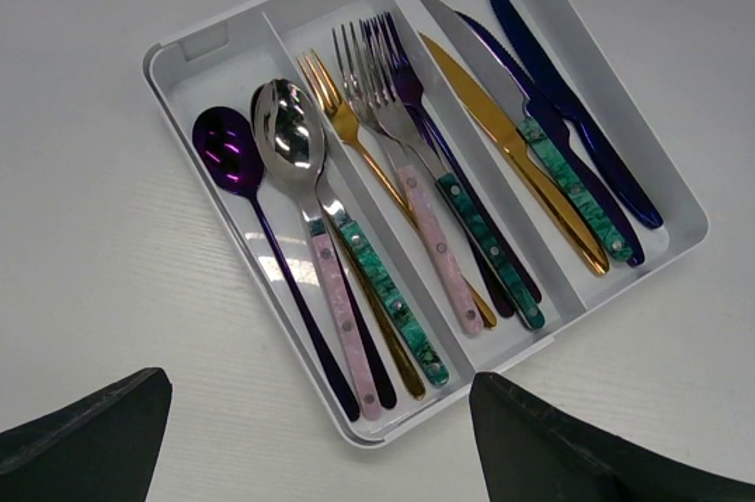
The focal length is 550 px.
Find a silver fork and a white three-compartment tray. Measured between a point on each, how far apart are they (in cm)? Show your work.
Silver fork: pixel (375, 111), depth ≈ 35.8 cm
White three-compartment tray: pixel (212, 65), depth ≈ 35.6 cm
Difference in the image plane ≈ 11.1 cm
Depth difference = 35.8 − 35.6 = 0.2 cm
Distance = √(difference in the image plane² + depth difference²) = √(11.1² + 0.2²) = 11.1 cm
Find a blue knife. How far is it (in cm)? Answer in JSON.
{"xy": [533, 55], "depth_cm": 38.0}
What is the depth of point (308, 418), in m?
0.336
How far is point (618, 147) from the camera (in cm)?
37.6
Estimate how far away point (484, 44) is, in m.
0.379
